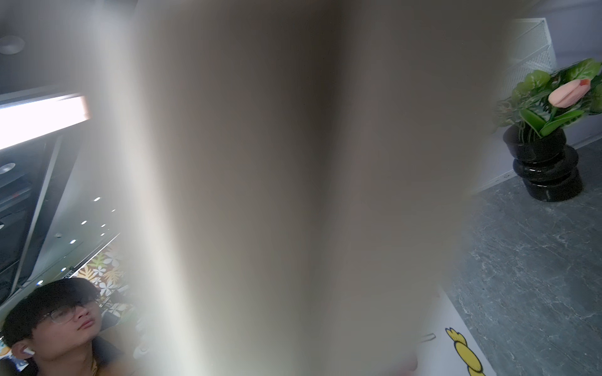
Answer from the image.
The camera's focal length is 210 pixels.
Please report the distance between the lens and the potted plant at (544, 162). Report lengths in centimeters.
47 centimeters

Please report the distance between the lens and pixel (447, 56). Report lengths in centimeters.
7 centimeters

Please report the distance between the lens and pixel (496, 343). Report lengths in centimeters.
41 centimeters

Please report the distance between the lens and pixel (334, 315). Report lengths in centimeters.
7 centimeters

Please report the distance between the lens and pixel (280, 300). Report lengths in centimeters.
6 centimeters

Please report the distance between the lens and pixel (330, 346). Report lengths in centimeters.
6 centimeters

